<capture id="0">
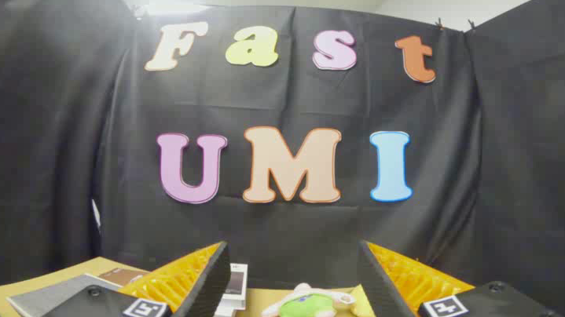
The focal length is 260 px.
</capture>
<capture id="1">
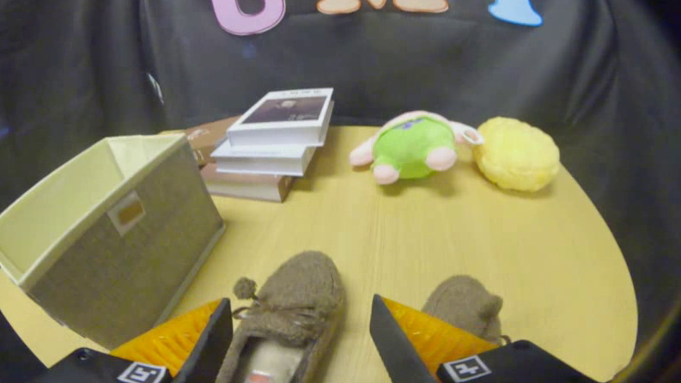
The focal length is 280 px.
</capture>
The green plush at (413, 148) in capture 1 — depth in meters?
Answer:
0.423 metres
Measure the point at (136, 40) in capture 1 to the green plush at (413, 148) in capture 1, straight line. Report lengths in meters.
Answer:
1.082 metres
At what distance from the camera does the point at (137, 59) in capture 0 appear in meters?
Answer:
1.103 metres
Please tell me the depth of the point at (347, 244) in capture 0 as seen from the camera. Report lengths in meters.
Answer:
0.922 metres
